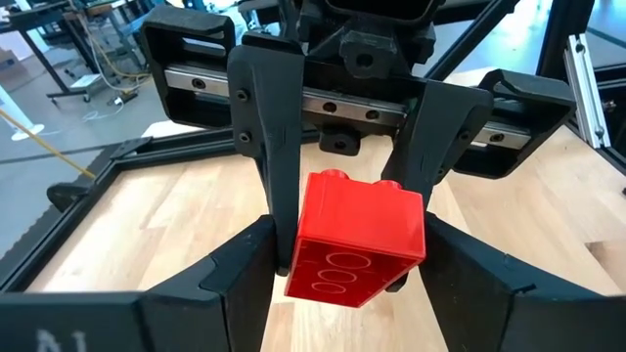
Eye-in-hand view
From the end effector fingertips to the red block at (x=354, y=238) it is 2.3 cm.
